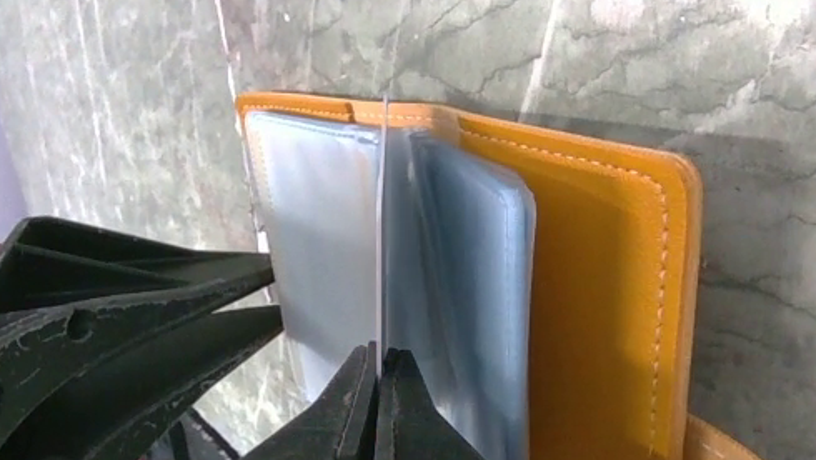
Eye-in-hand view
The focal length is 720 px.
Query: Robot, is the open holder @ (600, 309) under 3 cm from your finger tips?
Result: No.
